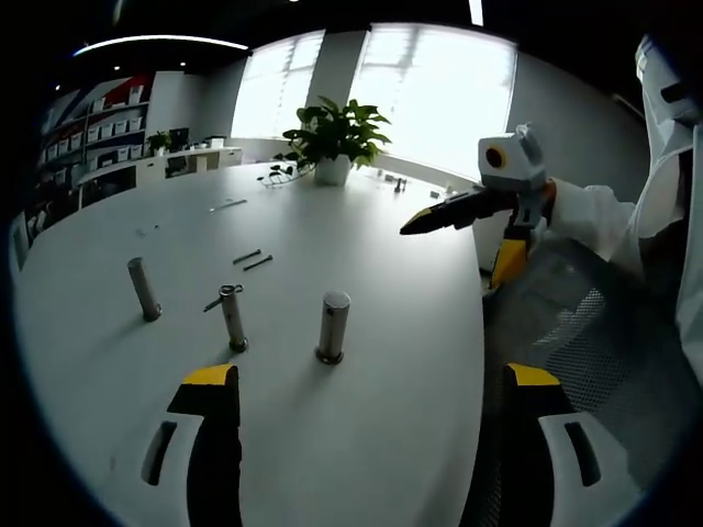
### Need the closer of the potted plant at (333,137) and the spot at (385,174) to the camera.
the potted plant at (333,137)

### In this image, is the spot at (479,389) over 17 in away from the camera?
no

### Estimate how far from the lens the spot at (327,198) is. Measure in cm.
67.7 cm

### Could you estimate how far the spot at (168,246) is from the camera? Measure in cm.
27.8 cm

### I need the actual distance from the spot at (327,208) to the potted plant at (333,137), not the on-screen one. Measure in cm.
35.6 cm

